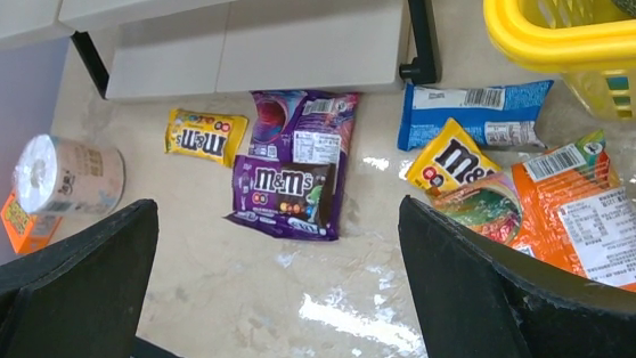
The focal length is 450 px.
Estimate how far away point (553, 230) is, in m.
0.31
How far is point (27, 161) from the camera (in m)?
0.62
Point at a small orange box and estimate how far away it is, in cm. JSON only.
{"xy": [29, 232], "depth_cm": 71.4}
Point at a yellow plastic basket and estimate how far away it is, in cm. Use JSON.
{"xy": [551, 15], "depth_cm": 20.7}
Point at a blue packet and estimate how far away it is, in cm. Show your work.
Pixel: (497, 115)
Edge pixels: (402, 116), (538, 114)
Span in pixels = sqrt((538 - 402)^2 + (116 - 114)^2) = 136 px
Actual span ≈ 11.2 cm
Distance from the camera = focal length * actual span / span in pixels = 450 * 11.2 / 136 = 37.1 cm
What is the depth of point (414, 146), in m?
0.41
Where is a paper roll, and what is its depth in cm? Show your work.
Pixel: (64, 177)
Edge pixels: (15, 173), (123, 178)
Span in pixels = sqrt((123 - 15)^2 + (178 - 173)^2) = 108 px
Actual span ≈ 14.8 cm
Distance from the camera = focal length * actual span / span in pixels = 450 * 14.8 / 108 = 61.7 cm
